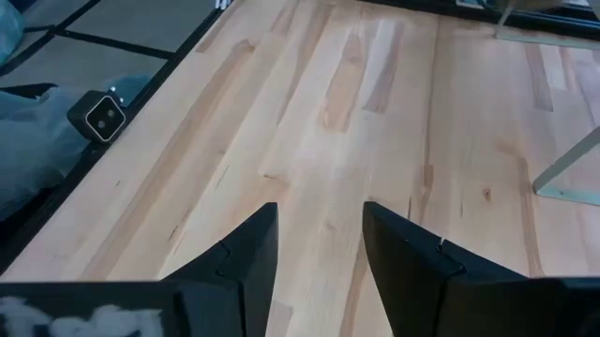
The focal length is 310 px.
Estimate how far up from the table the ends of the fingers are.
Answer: Around 0.197 meters.
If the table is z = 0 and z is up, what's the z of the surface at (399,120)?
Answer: Around 0.000 meters.
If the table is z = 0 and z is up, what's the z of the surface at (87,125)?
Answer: Around 0.043 meters.
